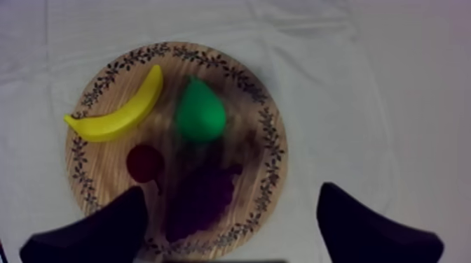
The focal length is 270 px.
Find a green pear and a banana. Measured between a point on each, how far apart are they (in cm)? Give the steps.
Green pear: at (199, 112), depth ≈ 31.5 cm
Banana: at (115, 115), depth ≈ 30.6 cm
Difference in the image plane ≈ 10.4 cm
Depth difference = 31.5 - 30.6 = 0.9 cm
Total distance = sqrt(difference in the image plane^2 + depth difference^2) = sqrt(10.4^2 + 0.9^2) = 10.4 cm
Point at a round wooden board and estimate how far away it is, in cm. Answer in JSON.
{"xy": [272, 140], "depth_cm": 37.8}
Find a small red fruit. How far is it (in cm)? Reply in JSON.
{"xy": [145, 162], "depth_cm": 30.6}
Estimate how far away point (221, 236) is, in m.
0.35
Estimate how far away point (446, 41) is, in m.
0.38
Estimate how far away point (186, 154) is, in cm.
35.6
